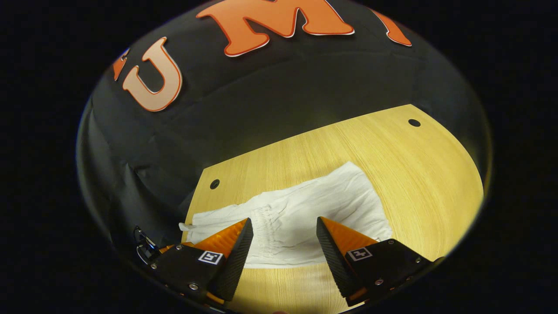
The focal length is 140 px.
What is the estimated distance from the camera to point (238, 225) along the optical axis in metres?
0.126

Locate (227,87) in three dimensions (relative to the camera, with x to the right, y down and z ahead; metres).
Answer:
(-0.150, -0.237, 0.331)

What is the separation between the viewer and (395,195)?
230 mm

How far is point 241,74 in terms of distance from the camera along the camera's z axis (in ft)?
0.995

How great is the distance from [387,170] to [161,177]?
827 mm

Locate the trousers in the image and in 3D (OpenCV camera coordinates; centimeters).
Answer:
(322, 209), at (9.2, 12.0, 27.4)

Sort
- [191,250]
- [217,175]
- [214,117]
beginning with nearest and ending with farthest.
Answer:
1. [191,250]
2. [214,117]
3. [217,175]

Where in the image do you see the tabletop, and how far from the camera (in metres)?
[392,148], 0.316 metres

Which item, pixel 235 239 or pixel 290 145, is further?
pixel 290 145

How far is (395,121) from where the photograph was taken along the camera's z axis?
1.227 ft

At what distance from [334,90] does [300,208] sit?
405mm

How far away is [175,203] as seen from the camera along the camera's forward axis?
54.3 centimetres

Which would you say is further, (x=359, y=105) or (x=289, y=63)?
(x=359, y=105)

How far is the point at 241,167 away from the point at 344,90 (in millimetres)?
491

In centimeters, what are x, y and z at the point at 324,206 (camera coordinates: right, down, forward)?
(9.7, 11.2, 27.7)

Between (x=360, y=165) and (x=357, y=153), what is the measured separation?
50mm

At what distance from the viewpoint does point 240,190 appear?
1.459 feet

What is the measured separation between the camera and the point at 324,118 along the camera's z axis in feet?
1.544

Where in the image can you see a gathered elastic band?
(261, 233)

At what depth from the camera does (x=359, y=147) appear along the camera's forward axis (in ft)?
1.230
